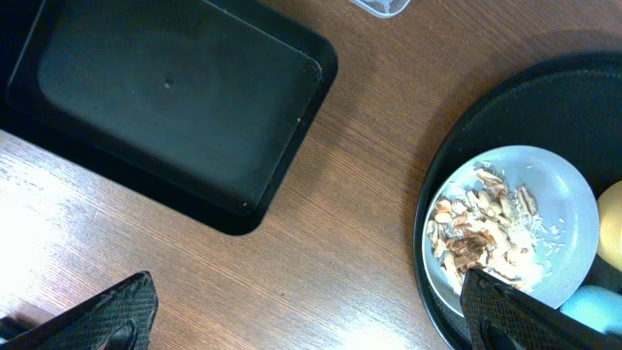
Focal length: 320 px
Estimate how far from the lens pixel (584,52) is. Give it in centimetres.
roughly 32.2 centimetres
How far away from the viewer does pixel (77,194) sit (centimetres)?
roughly 30.5 centimetres
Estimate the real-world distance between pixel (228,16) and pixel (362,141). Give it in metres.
roughly 0.174 metres
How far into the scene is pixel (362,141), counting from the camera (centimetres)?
roughly 31.8 centimetres
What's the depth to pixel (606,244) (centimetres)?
roughly 31.5 centimetres
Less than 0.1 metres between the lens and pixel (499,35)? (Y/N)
N
